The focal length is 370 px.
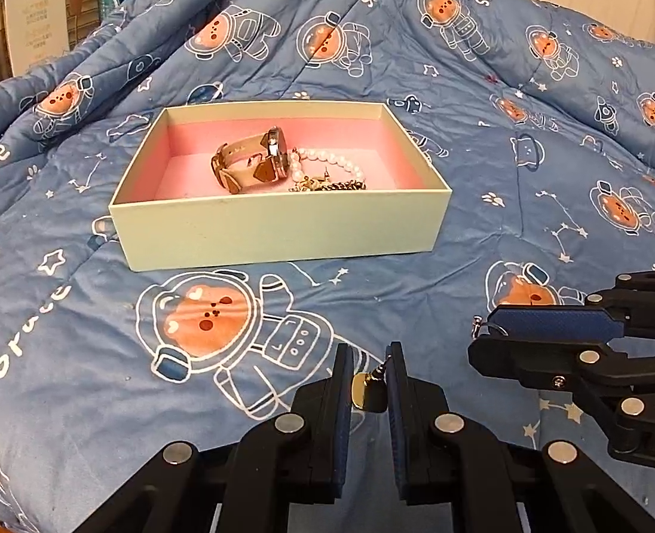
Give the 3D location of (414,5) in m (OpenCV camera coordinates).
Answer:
(0.116, -0.385, 0.429)

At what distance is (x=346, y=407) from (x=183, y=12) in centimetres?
48.1

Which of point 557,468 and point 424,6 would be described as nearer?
point 557,468

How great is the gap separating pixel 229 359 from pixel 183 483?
0.11 meters

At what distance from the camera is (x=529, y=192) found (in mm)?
317

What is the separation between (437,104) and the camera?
44.9 cm

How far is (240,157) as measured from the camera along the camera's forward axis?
305 millimetres

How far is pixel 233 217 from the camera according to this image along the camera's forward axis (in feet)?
0.64

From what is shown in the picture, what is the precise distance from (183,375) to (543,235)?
287 millimetres

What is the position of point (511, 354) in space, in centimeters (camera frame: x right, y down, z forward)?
(6.7, 3.3, 12.1)

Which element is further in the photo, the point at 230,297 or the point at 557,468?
the point at 230,297

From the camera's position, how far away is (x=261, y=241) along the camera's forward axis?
21.0 centimetres

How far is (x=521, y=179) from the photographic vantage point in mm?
331

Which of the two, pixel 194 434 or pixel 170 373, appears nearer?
pixel 194 434

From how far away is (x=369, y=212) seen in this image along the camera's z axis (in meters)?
0.21

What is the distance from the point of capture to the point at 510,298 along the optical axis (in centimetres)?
22.1

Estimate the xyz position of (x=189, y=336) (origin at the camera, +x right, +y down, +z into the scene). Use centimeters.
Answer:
(-7.1, 3.6, 17.7)

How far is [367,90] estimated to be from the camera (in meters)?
0.45

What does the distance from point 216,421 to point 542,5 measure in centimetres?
78.3

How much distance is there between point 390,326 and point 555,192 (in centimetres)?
26.2

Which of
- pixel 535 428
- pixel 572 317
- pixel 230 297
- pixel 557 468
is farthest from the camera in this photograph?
pixel 230 297

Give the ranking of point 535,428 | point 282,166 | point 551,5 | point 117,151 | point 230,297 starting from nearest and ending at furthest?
point 535,428
point 230,297
point 282,166
point 117,151
point 551,5

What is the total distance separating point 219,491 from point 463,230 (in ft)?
0.80
